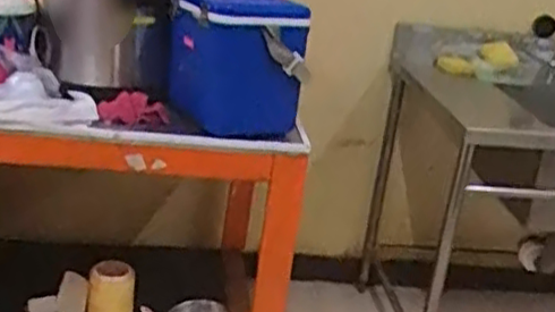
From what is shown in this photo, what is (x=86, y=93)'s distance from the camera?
1.854 metres

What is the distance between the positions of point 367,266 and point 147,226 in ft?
2.630

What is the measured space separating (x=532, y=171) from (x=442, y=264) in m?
0.363

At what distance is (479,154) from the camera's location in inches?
82.30

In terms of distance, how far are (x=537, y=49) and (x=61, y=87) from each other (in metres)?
1.631

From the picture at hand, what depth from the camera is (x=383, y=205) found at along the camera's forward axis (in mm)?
2752

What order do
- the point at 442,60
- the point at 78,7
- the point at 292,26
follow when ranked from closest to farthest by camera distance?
the point at 292,26 < the point at 78,7 < the point at 442,60

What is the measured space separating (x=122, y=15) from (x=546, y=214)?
1.331 metres

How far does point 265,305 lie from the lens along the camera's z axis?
182.8 cm

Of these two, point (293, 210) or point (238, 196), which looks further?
point (238, 196)

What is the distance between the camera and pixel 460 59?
8.381ft

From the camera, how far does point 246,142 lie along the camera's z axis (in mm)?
1613

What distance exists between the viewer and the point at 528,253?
2.550m

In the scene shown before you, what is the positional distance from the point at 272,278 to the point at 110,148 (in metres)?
0.506

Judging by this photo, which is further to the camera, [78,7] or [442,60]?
[442,60]

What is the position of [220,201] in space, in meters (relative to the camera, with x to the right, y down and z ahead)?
(-0.192, 0.152, 2.573)

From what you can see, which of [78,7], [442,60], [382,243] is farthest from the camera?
[382,243]

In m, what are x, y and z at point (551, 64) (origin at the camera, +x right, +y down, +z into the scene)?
(0.910, -0.305, 2.604)

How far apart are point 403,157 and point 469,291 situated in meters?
0.514

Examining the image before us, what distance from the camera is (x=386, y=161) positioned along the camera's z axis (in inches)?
106.61

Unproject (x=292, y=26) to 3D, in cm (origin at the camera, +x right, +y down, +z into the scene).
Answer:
(3.2, -27.4, 164.8)

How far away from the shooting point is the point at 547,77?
2.621 m
